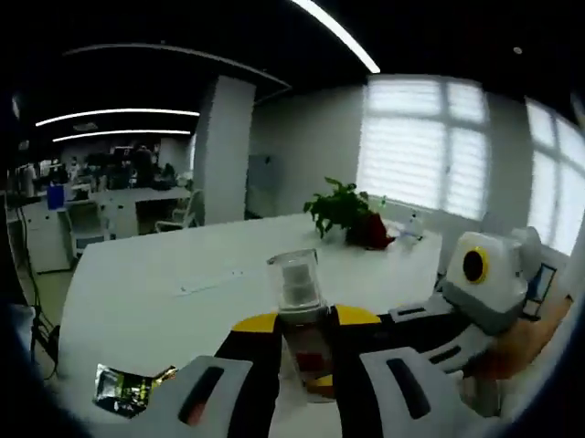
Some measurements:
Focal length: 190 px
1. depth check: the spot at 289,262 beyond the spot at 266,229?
No.
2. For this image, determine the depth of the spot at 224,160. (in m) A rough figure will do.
About 2.8 meters.
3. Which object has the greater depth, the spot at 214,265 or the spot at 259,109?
The spot at 259,109.
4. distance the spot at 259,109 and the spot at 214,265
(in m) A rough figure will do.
About 4.0 meters.
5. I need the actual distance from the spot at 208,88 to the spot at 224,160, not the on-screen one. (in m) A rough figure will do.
About 1.4 meters.
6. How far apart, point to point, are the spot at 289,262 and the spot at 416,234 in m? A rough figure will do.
About 1.5 meters.
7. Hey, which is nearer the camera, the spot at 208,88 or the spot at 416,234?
The spot at 416,234.
